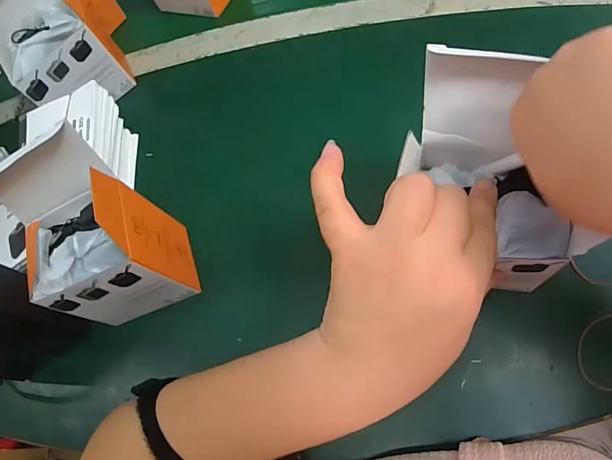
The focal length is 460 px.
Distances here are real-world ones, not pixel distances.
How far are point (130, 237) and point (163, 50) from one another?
0.286 m

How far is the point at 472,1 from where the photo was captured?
0.410m

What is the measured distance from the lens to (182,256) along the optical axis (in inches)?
14.55

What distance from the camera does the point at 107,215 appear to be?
0.266 m

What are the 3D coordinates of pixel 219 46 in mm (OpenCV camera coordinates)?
(-98, -193, 462)

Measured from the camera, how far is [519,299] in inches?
13.92

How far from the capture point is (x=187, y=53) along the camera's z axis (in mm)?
471

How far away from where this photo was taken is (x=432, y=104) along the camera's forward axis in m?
0.235

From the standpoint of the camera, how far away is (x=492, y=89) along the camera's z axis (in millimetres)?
222

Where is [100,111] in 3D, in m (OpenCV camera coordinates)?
(-0.193, -0.104, 0.385)

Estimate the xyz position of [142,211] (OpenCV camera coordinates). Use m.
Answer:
(-0.121, -0.012, 0.322)

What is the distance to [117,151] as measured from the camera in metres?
0.409

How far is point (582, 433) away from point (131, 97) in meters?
0.646

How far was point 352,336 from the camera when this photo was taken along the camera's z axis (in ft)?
0.676
